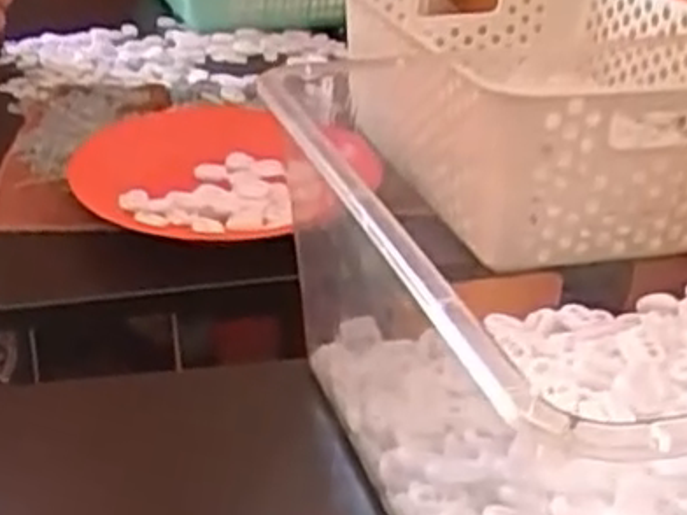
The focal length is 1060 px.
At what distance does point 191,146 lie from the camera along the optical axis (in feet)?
2.347

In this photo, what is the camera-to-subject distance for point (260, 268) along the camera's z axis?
0.585 metres

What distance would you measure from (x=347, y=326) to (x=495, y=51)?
1.584 ft

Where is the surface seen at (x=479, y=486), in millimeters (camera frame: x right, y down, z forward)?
(50, 86, 402)

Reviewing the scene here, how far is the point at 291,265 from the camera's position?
580mm

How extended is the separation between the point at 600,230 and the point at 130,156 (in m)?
0.301

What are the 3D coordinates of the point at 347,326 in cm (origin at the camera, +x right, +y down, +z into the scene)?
(0.1, 3.4, 52.0)

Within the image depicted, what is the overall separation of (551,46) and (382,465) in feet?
1.870

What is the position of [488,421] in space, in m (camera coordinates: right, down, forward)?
(0.056, 0.065, 0.427)

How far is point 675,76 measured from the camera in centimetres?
56.5

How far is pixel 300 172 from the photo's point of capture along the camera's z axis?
0.685 meters

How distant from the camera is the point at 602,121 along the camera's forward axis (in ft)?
1.884

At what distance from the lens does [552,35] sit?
897 millimetres

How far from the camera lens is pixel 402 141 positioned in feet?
2.328

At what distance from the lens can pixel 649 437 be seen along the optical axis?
23.7cm

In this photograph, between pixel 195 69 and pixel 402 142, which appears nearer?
pixel 402 142

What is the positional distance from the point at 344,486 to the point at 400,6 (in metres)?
0.495

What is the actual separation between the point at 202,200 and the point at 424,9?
1.020 ft

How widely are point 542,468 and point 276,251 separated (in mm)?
234
